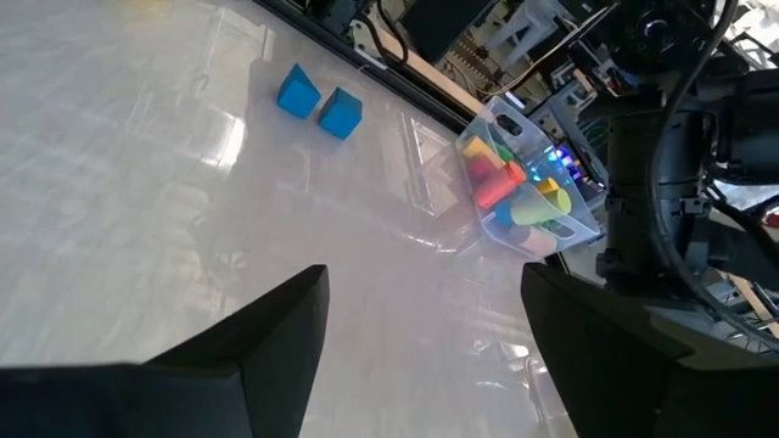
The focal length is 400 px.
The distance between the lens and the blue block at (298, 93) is 13 in.
